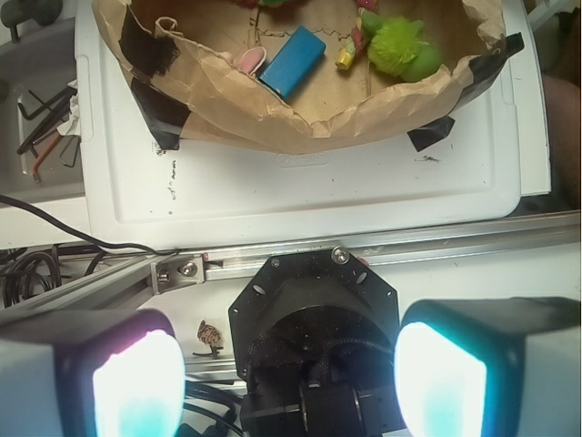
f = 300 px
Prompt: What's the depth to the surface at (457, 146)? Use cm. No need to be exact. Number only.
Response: 27

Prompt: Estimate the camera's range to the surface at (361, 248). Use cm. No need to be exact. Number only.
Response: 27

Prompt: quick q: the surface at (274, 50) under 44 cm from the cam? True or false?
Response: true

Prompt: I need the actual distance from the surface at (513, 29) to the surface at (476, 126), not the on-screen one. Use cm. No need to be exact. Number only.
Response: 11

